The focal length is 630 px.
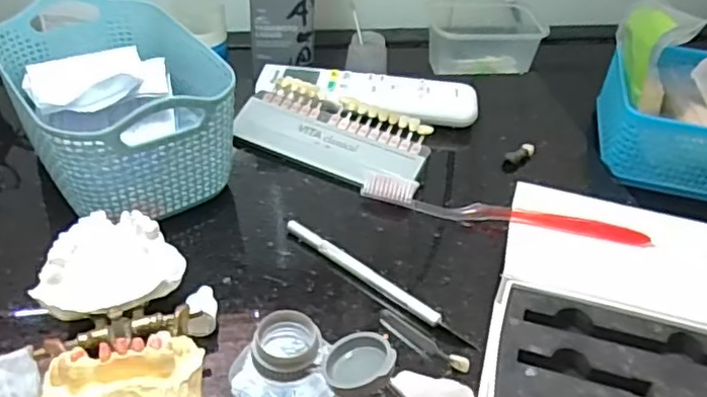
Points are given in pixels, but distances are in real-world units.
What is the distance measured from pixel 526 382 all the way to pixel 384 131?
0.223 meters

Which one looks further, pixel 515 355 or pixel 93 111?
pixel 93 111

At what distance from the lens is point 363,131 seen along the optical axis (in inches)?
18.51

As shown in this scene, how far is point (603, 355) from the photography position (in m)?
0.321

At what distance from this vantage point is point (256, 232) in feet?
1.342

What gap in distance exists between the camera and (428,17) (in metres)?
0.674

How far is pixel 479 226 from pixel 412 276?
65mm

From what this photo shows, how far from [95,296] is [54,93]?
0.159 meters

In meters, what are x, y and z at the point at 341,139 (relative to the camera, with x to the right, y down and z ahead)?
(-0.009, -0.044, 0.465)

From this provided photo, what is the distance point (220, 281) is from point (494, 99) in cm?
31.0

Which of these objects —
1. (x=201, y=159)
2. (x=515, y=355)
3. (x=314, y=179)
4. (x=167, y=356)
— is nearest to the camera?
(x=167, y=356)

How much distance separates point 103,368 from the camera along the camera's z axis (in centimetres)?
23.5

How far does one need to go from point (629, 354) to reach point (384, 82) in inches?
11.29

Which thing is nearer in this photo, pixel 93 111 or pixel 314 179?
pixel 93 111

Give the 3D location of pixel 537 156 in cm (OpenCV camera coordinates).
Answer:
(14.1, -3.2, 48.5)

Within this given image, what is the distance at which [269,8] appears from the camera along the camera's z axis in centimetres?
53.1

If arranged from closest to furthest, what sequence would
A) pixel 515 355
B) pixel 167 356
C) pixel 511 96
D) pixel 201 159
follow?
pixel 167 356, pixel 515 355, pixel 201 159, pixel 511 96

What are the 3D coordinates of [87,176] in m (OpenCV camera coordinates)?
(-0.151, -0.012, 0.358)

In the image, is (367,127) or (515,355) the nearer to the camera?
(515,355)

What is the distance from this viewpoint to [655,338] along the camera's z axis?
332 mm

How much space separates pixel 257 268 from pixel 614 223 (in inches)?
9.21

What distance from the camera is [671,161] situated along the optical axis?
0.476 metres

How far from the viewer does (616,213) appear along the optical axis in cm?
41.9
